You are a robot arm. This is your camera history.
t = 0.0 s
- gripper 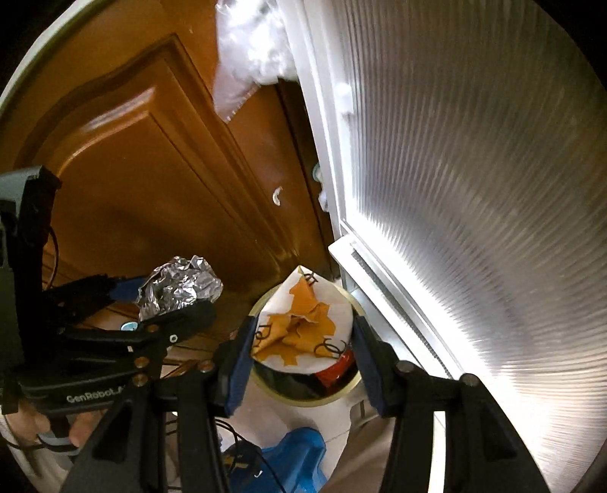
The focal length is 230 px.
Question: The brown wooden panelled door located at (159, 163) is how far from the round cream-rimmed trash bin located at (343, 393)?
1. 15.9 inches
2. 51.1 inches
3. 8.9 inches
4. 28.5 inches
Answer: 1

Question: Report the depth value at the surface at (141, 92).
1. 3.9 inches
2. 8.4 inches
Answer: 1

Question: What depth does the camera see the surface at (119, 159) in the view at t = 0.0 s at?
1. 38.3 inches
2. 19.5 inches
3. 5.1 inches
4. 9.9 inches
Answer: 3

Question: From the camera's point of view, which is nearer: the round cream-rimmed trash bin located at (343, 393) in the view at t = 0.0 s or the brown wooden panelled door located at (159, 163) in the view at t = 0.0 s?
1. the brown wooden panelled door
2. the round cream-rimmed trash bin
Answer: 1

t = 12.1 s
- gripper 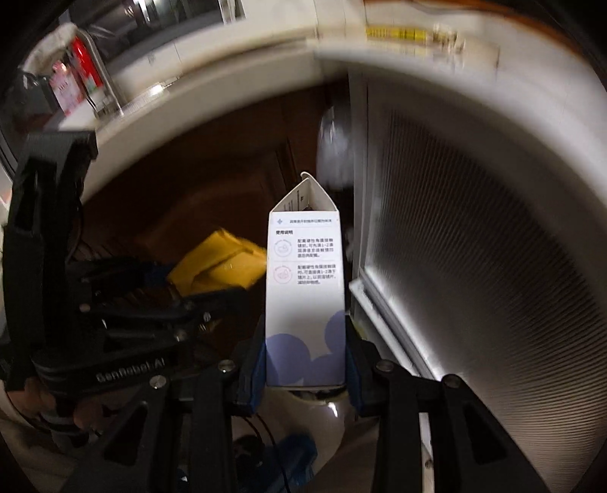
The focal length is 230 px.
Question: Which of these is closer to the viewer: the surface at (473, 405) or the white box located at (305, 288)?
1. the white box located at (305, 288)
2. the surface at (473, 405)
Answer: 2

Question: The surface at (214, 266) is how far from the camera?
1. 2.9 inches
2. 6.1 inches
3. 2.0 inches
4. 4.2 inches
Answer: 2

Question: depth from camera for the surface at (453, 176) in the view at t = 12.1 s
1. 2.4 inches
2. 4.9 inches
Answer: 2

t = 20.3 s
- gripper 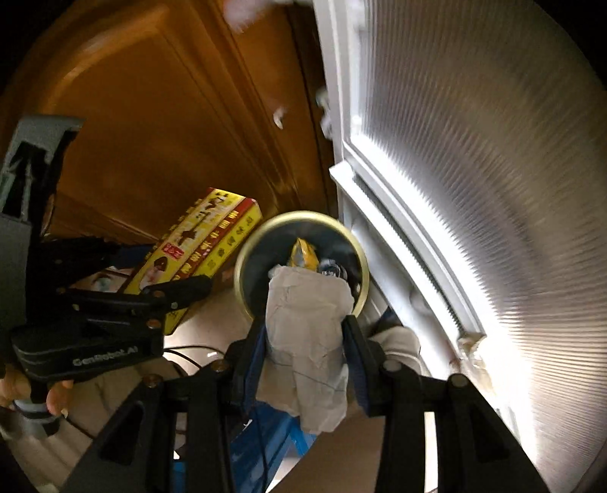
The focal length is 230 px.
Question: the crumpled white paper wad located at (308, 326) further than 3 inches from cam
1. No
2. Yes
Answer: 2

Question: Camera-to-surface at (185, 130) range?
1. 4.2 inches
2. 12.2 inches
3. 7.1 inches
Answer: 3

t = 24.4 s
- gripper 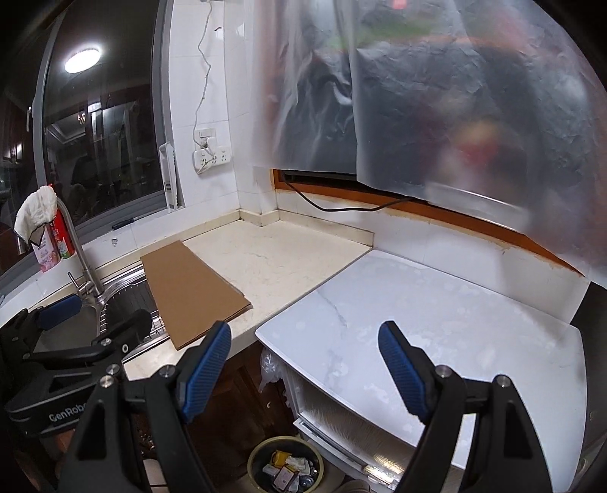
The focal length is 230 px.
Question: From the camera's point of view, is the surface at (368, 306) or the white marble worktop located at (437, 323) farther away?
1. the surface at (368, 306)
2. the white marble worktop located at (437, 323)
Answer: 1

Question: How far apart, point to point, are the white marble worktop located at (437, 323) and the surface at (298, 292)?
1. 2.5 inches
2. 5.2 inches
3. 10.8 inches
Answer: 3

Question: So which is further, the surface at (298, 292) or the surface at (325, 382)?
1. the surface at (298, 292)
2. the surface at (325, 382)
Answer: 1

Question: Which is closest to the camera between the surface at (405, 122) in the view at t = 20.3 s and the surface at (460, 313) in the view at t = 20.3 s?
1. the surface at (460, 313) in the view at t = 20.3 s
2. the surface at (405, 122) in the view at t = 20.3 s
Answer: 2

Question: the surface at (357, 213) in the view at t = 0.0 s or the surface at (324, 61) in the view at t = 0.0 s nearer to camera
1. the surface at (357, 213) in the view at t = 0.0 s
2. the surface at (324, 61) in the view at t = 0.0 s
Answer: 2

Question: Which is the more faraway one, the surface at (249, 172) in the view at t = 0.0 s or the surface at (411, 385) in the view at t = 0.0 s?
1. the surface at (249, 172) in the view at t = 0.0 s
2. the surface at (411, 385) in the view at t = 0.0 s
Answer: 1

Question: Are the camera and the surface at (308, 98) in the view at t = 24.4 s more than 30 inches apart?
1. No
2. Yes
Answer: 1

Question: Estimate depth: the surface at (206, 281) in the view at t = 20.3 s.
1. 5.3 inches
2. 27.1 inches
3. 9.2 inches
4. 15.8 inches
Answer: 1

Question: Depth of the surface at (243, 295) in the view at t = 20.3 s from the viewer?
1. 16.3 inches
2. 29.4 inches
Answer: 1

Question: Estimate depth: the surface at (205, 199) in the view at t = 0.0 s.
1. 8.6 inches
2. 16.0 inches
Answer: 1

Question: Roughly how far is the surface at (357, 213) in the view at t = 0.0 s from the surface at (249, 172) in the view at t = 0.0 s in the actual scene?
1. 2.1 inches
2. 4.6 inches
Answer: 2

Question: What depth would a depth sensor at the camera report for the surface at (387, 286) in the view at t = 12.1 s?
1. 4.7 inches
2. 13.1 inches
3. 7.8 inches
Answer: 2

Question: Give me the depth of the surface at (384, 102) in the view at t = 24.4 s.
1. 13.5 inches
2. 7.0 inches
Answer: 1

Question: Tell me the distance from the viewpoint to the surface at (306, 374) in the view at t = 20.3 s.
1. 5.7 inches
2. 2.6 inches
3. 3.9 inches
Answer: 3

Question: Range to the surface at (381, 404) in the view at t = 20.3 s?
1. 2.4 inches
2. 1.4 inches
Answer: 1

